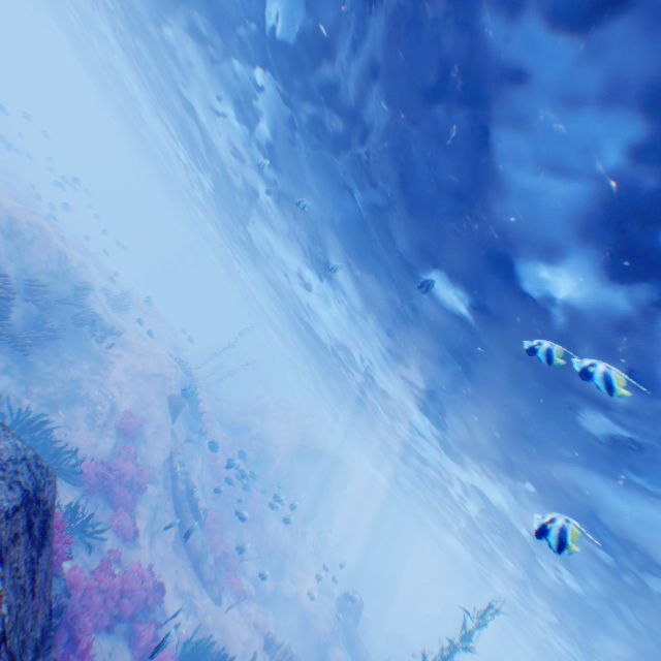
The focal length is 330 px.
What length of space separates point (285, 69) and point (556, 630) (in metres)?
36.1

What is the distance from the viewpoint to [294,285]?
78.7 feet

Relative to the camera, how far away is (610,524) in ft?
35.2

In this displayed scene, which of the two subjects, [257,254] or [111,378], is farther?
[257,254]

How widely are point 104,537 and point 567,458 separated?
14584 millimetres

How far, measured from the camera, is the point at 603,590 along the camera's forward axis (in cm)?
1387

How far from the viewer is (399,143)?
8.32 meters

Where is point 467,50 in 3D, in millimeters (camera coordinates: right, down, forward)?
(2415, -4948, 5832)

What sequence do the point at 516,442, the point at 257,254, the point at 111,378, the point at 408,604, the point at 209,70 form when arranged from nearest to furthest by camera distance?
the point at 516,442
the point at 209,70
the point at 111,378
the point at 257,254
the point at 408,604

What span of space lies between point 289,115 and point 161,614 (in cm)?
1697

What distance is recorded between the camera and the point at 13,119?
201ft

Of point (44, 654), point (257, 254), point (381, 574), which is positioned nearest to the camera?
point (44, 654)

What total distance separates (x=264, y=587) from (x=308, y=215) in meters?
23.4

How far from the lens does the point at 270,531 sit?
2648cm

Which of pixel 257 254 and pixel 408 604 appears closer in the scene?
pixel 257 254

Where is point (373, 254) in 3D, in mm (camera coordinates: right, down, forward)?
(1630, -2887, 12570)

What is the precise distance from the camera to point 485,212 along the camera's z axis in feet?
24.6

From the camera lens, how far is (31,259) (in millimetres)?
13547

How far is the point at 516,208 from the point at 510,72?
237 centimetres

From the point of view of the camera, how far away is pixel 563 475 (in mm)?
11242

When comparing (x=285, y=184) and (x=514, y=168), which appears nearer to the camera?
(x=514, y=168)

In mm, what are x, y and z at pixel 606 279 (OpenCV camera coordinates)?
(5234, -969, 6262)

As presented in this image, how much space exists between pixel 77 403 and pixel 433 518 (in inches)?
1375
